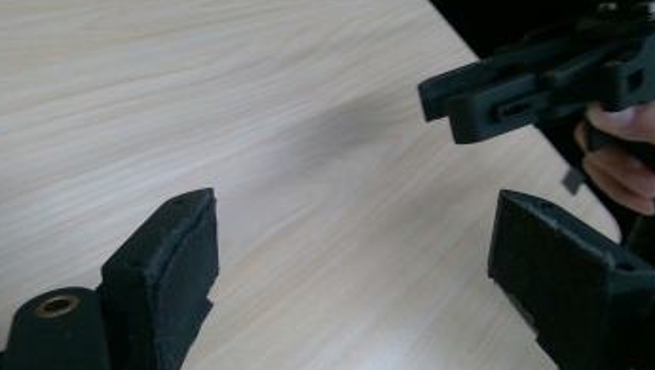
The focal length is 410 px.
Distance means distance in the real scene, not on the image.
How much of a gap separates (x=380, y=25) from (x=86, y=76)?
306 millimetres

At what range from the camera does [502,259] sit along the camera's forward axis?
0.10 metres

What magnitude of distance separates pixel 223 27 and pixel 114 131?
0.458 ft

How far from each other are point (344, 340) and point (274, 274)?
63 millimetres

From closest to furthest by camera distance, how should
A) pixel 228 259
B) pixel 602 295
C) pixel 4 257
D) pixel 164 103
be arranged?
1. pixel 602 295
2. pixel 4 257
3. pixel 228 259
4. pixel 164 103

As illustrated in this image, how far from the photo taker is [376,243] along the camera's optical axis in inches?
12.39

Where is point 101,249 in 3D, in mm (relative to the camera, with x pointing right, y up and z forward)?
(-127, -36, 227)

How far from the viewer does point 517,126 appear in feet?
0.64

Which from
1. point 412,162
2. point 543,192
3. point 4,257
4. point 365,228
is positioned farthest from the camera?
point 543,192

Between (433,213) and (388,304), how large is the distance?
0.330 ft

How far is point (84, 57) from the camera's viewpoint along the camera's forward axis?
27.6 centimetres

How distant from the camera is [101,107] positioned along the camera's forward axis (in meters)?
0.27

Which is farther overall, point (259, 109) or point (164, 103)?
point (259, 109)

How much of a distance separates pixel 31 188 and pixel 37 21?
4.93 inches

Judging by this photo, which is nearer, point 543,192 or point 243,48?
point 243,48

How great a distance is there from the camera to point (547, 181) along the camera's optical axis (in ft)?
1.52

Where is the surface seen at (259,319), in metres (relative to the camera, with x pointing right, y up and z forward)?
(-0.042, -0.082, 0.248)

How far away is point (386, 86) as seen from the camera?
1.346 ft

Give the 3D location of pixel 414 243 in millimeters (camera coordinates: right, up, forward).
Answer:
(70, -47, 332)

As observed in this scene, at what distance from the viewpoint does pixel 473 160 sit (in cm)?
41.9

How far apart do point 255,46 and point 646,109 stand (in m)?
0.28

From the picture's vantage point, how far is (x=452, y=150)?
41.1 centimetres

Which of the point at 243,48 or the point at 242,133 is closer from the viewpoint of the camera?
the point at 242,133
